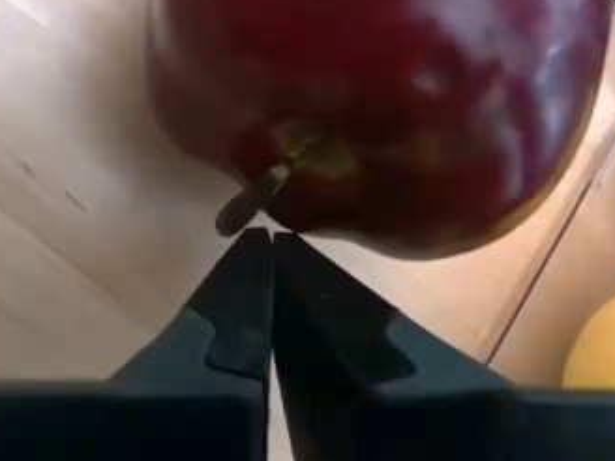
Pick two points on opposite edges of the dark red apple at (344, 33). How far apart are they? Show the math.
Physical size ≈ 6.8 cm
Edge pixels: (149, 33), (608, 33)
Size in the image = 608 − 149 = 459 px
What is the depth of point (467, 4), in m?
0.077
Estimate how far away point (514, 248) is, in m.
0.161
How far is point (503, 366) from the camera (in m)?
0.157
